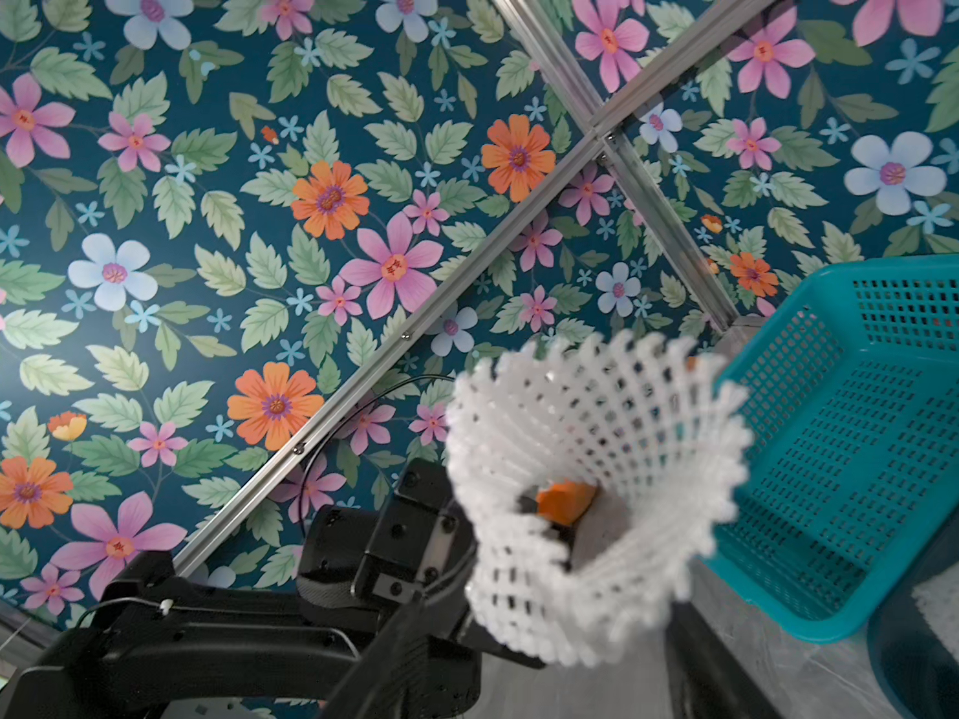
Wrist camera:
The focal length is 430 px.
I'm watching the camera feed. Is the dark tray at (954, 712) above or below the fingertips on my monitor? below
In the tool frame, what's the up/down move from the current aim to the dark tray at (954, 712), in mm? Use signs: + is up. -226
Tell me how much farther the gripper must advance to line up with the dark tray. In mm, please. 104
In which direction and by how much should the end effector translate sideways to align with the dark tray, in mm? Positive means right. +277
